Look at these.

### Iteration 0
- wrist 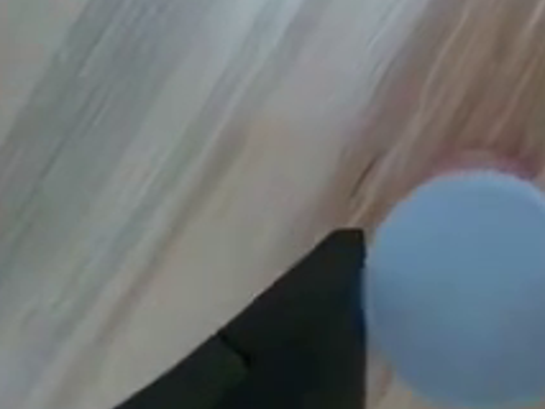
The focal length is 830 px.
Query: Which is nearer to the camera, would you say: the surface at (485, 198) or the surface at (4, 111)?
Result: surface at (485, 198)
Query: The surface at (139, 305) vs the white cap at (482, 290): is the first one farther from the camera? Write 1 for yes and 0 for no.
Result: 1
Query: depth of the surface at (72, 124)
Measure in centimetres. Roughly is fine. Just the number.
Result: 17

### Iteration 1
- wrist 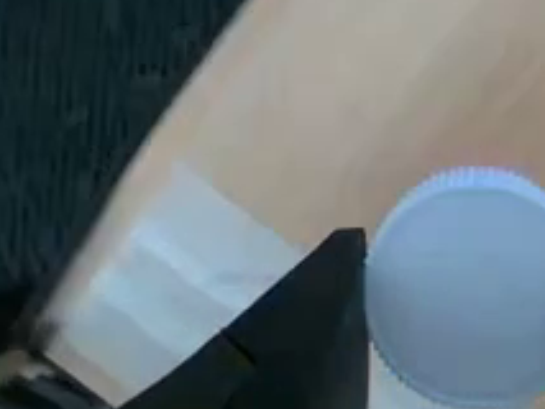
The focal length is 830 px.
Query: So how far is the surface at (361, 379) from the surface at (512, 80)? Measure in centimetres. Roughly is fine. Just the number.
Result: 8
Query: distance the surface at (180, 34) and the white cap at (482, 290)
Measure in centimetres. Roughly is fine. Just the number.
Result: 59
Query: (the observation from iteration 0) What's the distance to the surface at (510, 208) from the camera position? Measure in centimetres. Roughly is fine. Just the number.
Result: 9

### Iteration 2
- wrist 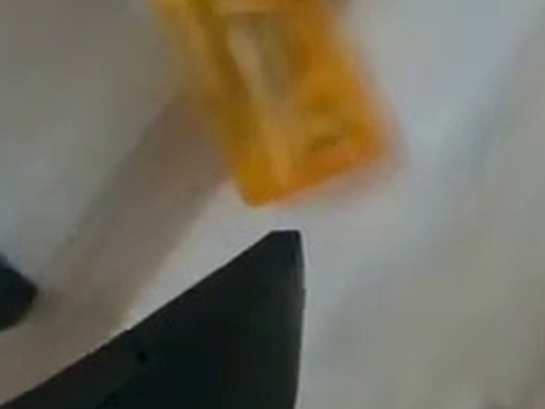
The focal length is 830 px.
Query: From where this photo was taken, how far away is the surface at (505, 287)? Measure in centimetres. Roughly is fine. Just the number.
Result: 22
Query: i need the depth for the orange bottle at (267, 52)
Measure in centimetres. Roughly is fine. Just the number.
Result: 22
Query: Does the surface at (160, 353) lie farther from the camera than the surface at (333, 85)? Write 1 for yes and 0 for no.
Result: 0
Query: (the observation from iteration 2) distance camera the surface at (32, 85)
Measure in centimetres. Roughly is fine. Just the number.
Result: 25
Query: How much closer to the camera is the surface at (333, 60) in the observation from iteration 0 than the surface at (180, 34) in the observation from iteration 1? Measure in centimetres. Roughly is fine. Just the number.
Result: 50

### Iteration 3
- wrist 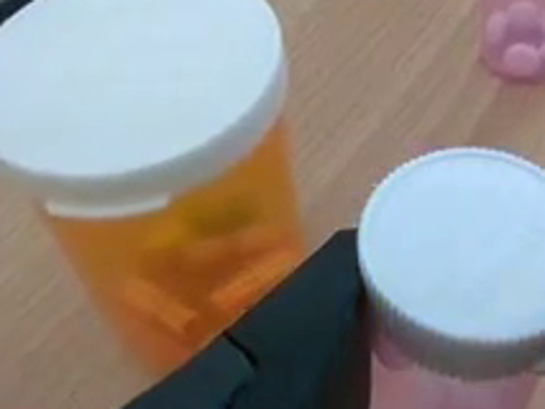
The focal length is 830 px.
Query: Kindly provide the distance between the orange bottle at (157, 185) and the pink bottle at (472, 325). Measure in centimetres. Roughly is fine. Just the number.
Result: 5
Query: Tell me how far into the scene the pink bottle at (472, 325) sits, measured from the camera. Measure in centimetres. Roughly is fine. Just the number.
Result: 8
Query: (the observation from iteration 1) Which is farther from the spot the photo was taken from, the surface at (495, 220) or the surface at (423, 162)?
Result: surface at (423, 162)
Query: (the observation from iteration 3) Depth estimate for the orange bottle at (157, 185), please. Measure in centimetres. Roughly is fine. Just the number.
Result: 11
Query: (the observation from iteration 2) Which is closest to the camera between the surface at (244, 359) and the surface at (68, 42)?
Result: surface at (244, 359)
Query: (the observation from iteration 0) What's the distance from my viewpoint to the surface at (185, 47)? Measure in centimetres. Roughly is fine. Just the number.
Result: 16
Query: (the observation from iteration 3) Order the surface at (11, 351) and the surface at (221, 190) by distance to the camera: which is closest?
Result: surface at (221, 190)
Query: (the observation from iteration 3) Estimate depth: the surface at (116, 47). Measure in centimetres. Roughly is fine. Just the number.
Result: 13
